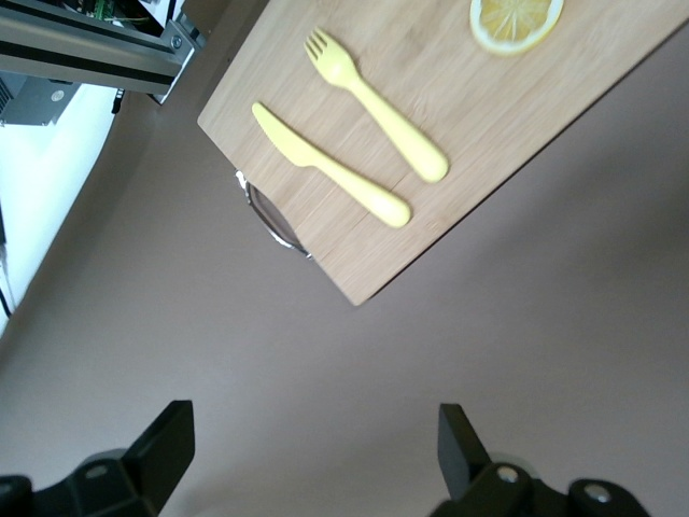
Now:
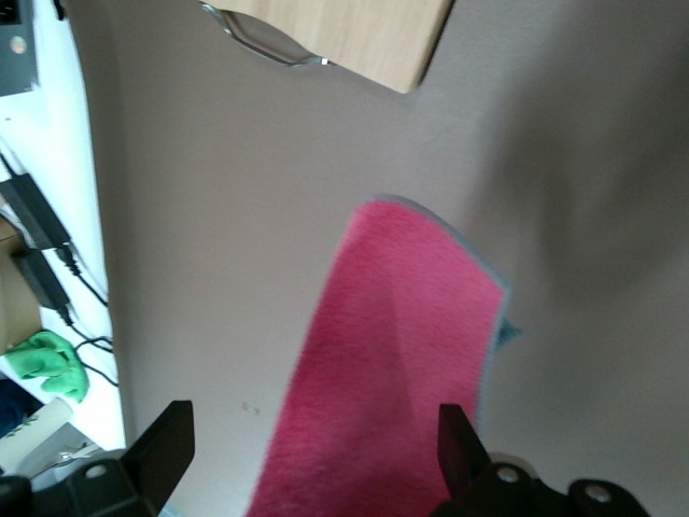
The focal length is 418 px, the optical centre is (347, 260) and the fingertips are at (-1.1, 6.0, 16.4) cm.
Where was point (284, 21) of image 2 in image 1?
[293, 218]
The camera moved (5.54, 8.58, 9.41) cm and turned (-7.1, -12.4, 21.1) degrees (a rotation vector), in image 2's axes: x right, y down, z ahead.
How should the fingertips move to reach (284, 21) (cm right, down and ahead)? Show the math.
Same point in image 1: (293, 218)
Lens distortion: small
Corrected for the turn = (293, 218) rotated by (7.1, 12.4, -21.1) degrees = (361, 172)
Disparity in y = 172 - 21 = 151 px
Pixels from centre = 172 - 260 = -88 px
Depth = (focal length * move down - pixels from centre * move ahead) / disparity = (418 * 8.58 - (-88) * 9.41) / 151 = (3586.44 - (-828.08)) / 151 = 4414.52 / 151 = 29.2 cm
Right of the camera = (x - centre x) * depth / focal length = (284 - 347) * 29.2 / 418 = -4.4 cm
Down from the camera = (y - centre y) * depth / focal length = (21 - 260) * 29.2 / 418 = -16.7 cm
From the fingertips = (right, down, depth) - fingertips = (-4.4, -16.7, 29.2) - (-1.1, 6.0, 16.4) = (-3.3, -22.7, 12.8) cm
Is that point where the fingertips would close? no
